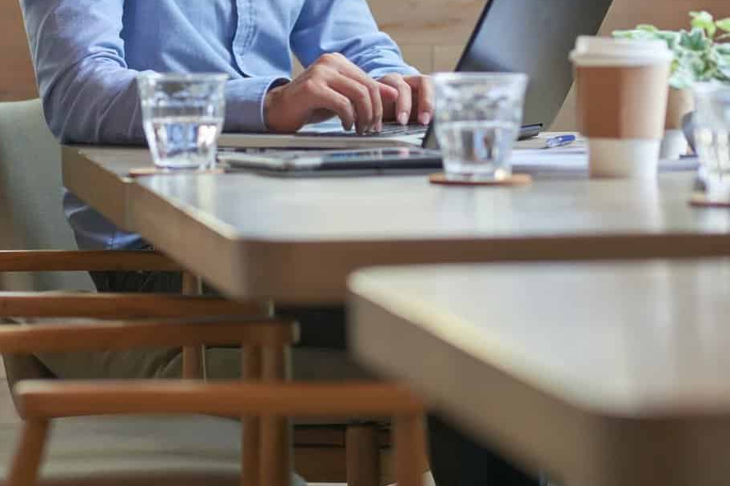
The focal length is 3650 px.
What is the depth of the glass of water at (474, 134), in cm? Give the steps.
Edge pixels: (479, 72), (479, 183)
Actual span ≈ 9.3 cm
Apparent span = 183 − 72 = 111 px
Distance = focal length × actual span / apparent span = 3650 × 9.3 / 111 = 305.8 cm
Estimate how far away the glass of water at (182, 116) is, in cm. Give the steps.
Edge pixels: (182, 74), (182, 169)
Actual span ≈ 8.4 cm
Apparent span = 169 − 74 = 95 px
Distance = focal length × actual span / apparent span = 3650 × 8.4 / 95 = 322.7 cm
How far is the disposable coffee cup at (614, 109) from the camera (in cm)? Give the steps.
Edge pixels: (621, 38), (621, 179)
Actual span ≈ 12.2 cm
Apparent span = 179 − 38 = 141 px
Distance = focal length × actual span / apparent span = 3650 × 12.2 / 141 = 315.8 cm
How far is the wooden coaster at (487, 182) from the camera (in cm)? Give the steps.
Edge pixels: (429, 181), (532, 180)
Actual span ≈ 8.6 cm
Apparent span = √((532 − 429)² + (181 − 180)²) = 103 px
Distance = focal length × actual span / apparent span = 3650 × 8.6 / 103 = 304.8 cm
